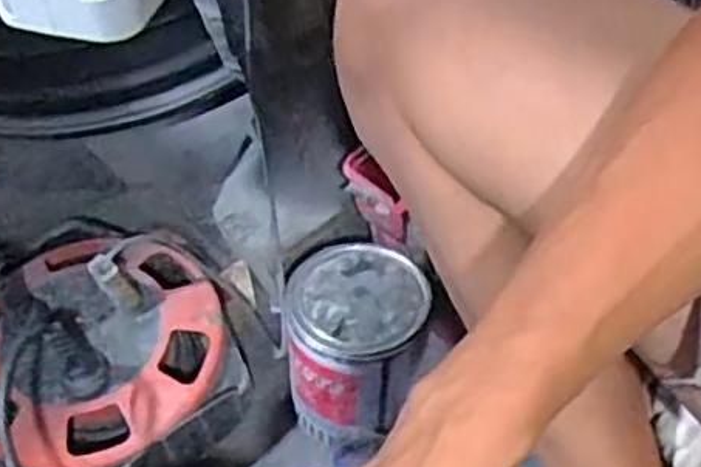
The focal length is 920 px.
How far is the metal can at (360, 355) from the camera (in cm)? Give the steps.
Edges: (356, 241), (356, 449)
True size ~ 15.7 cm
Apparent size = 449 - 241 = 208 px
Distance = focal length * true size / apparent size = 920 * 15.7 / 208 = 69.4 cm
